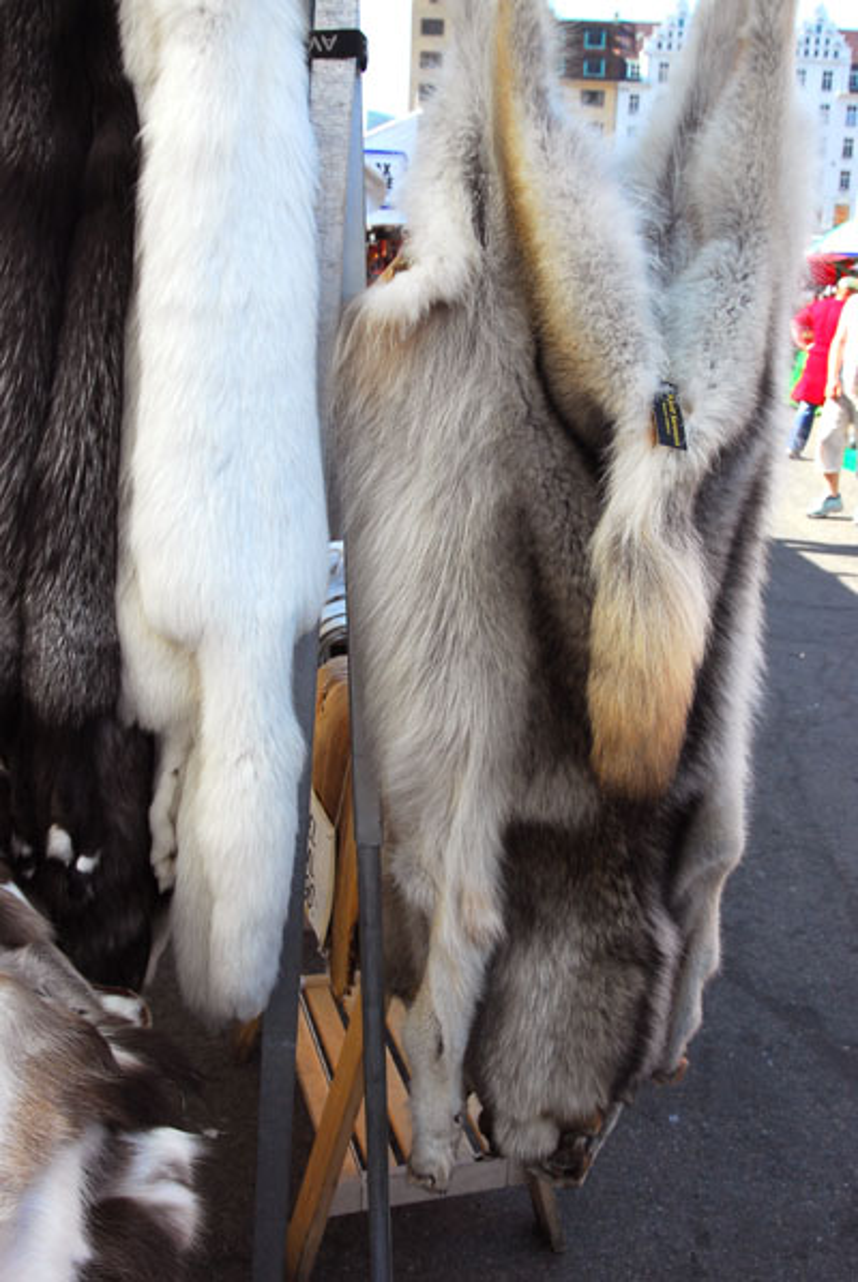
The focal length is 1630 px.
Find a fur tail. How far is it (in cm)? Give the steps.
Position in the image: (237, 830)
Endpoints: (219, 1019), (249, 646)
Apparent size = sqrt((249 - 219)^2 + (1019 - 646)^2) = 374 px
Actual size: about 35.0 cm
Depth = focal length * actual size / apparent size = 1630 * 35.0 / 374 = 152.5 cm
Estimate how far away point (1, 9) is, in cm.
150.4
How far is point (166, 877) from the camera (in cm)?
161.6
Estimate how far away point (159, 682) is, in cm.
152.6
